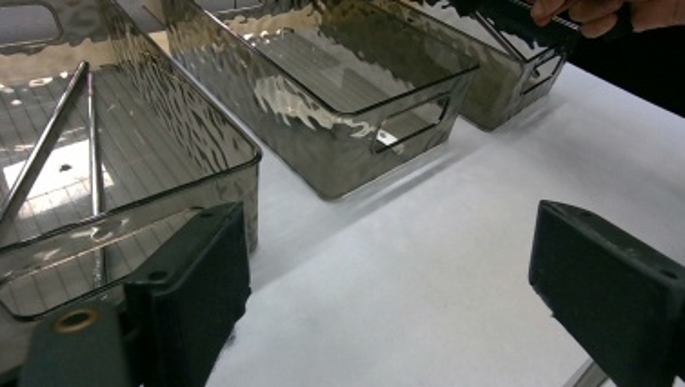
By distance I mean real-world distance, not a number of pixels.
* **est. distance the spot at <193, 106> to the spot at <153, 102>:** 88 mm
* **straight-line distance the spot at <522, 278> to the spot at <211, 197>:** 204 mm
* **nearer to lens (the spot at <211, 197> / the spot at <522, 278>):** the spot at <211, 197>
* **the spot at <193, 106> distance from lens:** 250 mm
